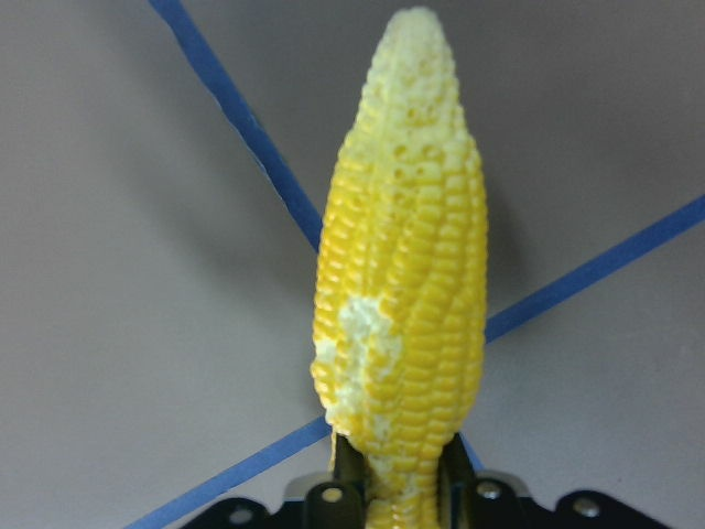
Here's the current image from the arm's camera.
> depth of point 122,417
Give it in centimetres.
It's about 24.3 cm away.
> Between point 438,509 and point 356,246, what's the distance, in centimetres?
7.8 cm or so.
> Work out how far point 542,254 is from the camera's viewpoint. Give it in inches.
Depth: 8.6 in.
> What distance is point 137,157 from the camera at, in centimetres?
The camera is 21.4 cm from point 137,157.
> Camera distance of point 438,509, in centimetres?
14.2 cm.
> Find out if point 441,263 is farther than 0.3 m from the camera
no
